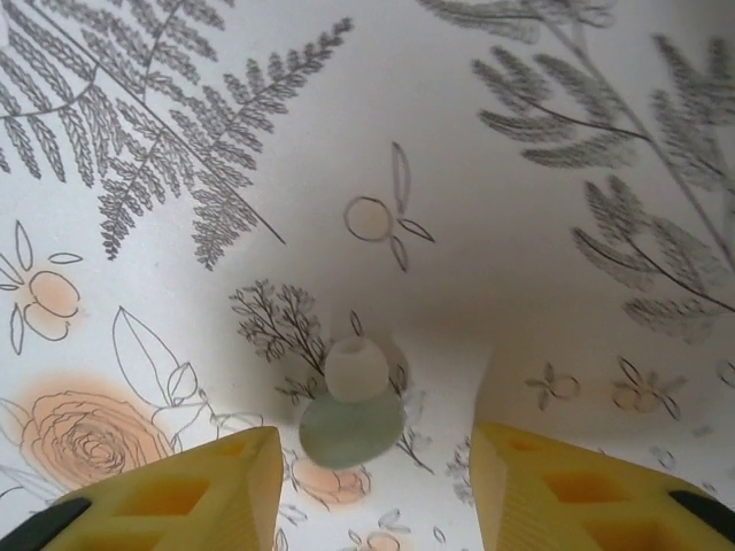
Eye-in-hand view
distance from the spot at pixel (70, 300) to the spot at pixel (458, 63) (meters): 0.087
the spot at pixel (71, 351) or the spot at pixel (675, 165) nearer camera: spot at pixel (675, 165)
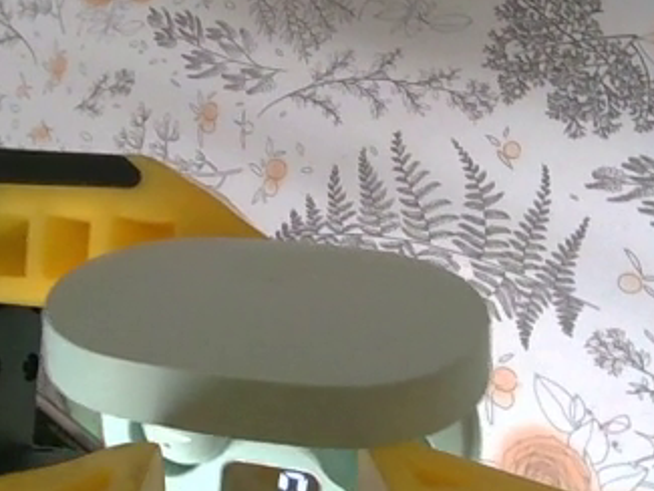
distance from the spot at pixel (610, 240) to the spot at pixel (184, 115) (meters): 0.243
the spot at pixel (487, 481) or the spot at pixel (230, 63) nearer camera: spot at pixel (487, 481)
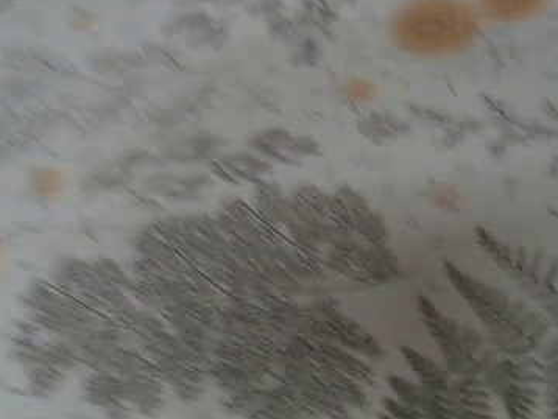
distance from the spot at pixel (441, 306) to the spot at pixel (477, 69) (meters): 0.117
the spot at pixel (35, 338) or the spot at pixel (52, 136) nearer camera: spot at pixel (35, 338)
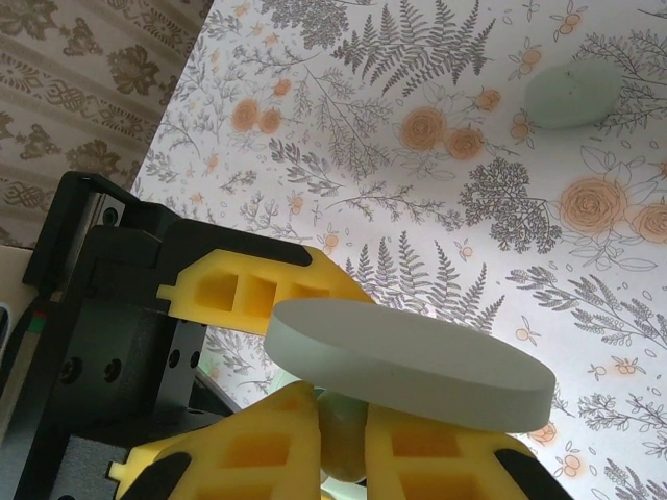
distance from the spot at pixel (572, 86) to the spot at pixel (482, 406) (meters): 0.288
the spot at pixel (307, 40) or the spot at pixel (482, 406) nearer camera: spot at pixel (482, 406)
